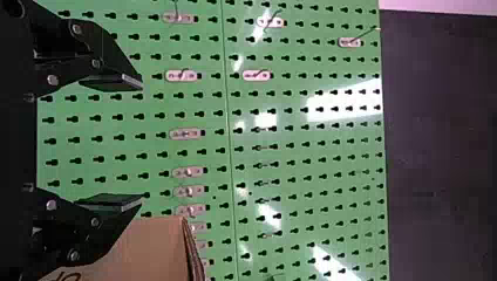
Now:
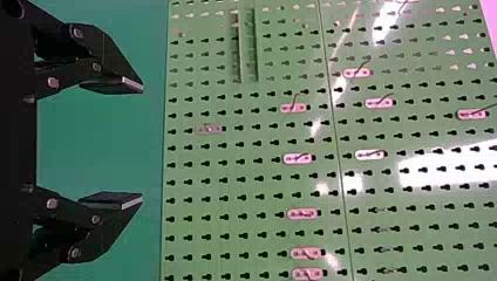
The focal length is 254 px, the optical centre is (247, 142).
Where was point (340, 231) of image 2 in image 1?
[223, 150]
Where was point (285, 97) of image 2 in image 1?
[170, 4]
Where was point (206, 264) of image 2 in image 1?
[76, 189]
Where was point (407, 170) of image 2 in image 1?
[289, 92]
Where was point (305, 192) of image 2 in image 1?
[189, 112]
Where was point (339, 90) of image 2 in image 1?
[231, 3]
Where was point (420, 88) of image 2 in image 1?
[310, 10]
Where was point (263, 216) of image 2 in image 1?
[143, 137]
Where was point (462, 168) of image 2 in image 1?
[336, 92]
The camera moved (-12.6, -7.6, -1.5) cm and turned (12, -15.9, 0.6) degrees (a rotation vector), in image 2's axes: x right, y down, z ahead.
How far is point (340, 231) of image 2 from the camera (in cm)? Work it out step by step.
Same point in image 1: (223, 150)
Lens distortion: small
With the camera's turn undone = (223, 150) rotated by (-12, 15.9, -0.6) degrees = (295, 205)
Disparity in x = 295 - 340 = -45 px
Pixels from centre = 295 - 247 = 48 px
Depth = (focal length · move right - pixels from centre · move ahead) / disparity = (254 · (-12.6) - 48 · (-1.5)) / (-45) = (-3200.4 - (-72)) / (-45) = -3128.4 / (-45) = 69.5 cm
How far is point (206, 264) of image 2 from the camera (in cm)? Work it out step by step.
Same point in image 1: (76, 189)
Lens distortion: small
With the camera's turn undone = (76, 189) rotated by (-12, 15.9, -0.6) degrees = (158, 238)
Disparity in x = 158 - 206 = -48 px
Pixels from centre = 158 - 247 = -89 px
Depth = (focal length · move right - pixels from centre · move ahead) / disparity = (254 · (-12.6) - (-89) · (-1.5)) / (-48) = (-3200.4 - 133.5) / (-48) = -3333.9 / (-48) = 69.5 cm
